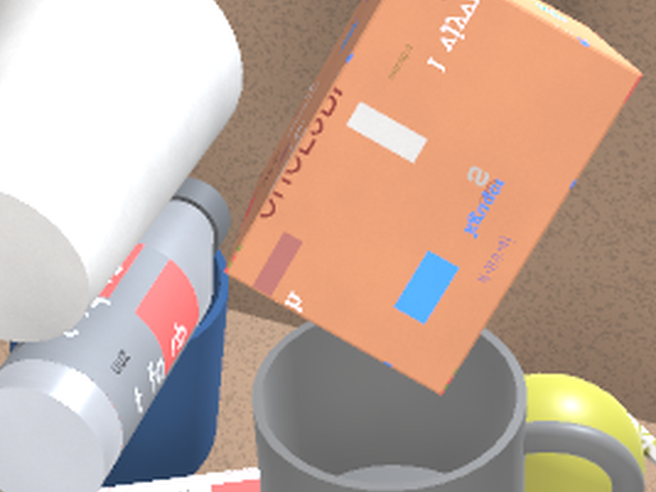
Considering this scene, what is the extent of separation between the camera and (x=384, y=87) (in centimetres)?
50.7

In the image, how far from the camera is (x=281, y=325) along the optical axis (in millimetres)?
773

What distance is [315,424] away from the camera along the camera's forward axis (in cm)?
64.6

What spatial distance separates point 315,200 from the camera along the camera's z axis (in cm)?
51.4
